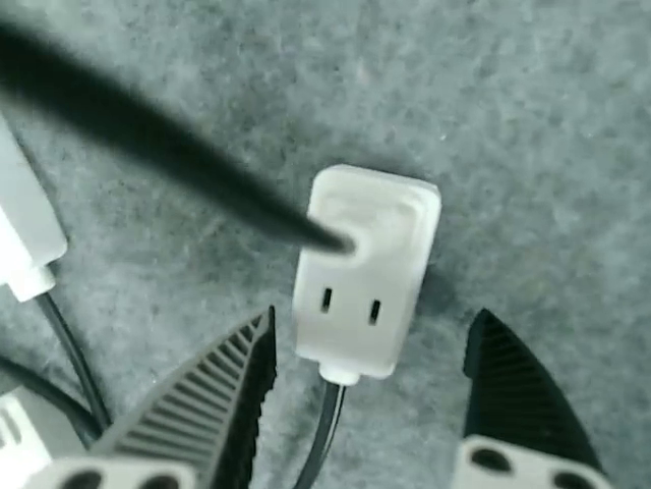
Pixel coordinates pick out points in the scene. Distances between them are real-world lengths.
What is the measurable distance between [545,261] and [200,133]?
0.09 metres

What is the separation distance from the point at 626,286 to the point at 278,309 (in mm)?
88

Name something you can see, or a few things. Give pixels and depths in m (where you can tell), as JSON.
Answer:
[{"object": "outlet socket", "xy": [366, 270], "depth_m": 0.107}, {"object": "black cord", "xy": [154, 133]}]

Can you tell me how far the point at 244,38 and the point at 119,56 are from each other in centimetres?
3.1

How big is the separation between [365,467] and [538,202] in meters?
0.09

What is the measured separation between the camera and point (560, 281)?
11.6 centimetres

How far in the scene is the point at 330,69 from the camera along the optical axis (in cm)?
10.8

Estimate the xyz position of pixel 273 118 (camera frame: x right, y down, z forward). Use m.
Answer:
(-0.010, -0.030, 0.113)

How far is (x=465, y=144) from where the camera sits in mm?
111

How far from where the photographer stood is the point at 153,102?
0.376 ft

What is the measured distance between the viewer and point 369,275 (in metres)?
0.11

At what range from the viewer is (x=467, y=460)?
2.78 inches

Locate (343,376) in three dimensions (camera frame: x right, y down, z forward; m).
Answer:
(0.007, 0.035, 0.118)

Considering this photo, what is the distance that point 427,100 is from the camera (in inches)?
4.28

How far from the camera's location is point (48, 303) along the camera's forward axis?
13.5cm

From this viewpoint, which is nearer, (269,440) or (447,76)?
(447,76)

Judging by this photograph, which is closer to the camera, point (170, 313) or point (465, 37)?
point (465, 37)
